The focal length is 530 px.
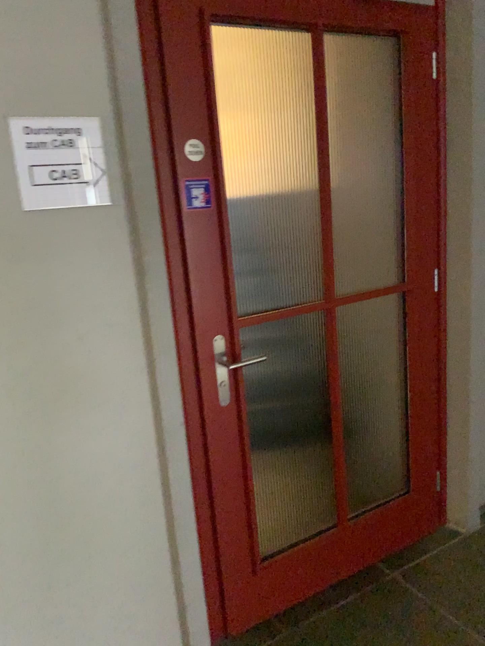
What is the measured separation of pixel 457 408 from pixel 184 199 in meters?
1.46

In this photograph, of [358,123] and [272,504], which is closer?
[272,504]

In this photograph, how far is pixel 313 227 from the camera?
5.92ft

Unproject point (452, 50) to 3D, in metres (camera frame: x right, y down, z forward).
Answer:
(0.76, -0.95, 1.92)

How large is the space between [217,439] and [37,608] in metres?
0.67

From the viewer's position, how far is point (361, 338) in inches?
96.8

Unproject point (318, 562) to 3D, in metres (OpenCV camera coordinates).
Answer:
(0.29, 0.93, 2.01)

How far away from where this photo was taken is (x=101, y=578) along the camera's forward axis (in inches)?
59.8

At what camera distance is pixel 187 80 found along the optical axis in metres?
1.49

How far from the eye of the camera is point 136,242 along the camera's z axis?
1422mm

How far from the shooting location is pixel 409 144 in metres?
1.92

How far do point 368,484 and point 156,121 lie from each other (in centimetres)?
195

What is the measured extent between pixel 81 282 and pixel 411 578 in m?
1.68

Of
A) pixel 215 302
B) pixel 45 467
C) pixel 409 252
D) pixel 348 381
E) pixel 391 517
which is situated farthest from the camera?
pixel 348 381

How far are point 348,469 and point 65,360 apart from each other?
5.52ft

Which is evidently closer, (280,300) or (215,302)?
(215,302)

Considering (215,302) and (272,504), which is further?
(272,504)

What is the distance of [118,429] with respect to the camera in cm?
148

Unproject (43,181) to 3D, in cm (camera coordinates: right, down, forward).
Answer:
(-48, -32, 129)

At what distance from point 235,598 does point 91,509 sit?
68 cm

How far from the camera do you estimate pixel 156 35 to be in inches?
57.2

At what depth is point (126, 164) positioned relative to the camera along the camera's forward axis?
1384 millimetres

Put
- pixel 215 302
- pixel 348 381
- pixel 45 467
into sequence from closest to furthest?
pixel 45 467
pixel 215 302
pixel 348 381
